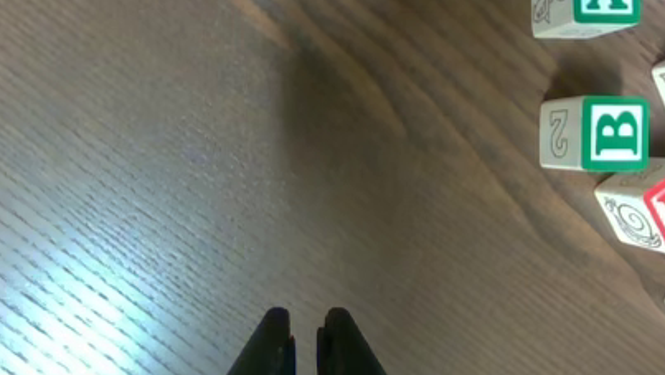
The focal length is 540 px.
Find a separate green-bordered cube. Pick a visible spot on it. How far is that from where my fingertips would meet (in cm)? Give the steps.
Where the fingertips would meet: at (295, 339), depth ≈ 9.5 cm
Separate green-bordered cube: at (614, 114), depth ≈ 21.7 cm
Ahead = object depth - fingertip depth = 21.7 - 9.5 = 12.2 cm
Right of the fingertips ≈ 12.9 cm
Down from the fingertips ≈ -4.8 cm
Distance = √(ahead² + right² + down²) = √(12.2² + 12.9² + (-4.8)²) = 18.4 cm
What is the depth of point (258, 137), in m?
0.228
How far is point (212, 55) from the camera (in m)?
0.225
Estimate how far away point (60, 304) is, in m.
0.219
